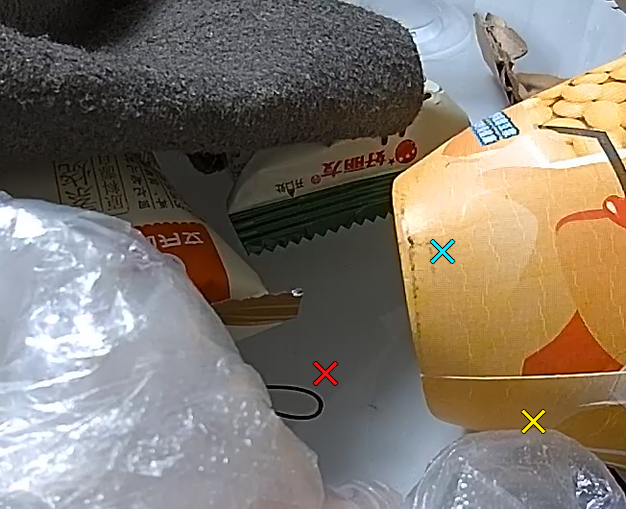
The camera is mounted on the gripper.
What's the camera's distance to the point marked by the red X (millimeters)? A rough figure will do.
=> 130
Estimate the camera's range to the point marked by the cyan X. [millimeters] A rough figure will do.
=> 89
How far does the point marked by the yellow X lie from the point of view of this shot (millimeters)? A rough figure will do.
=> 88
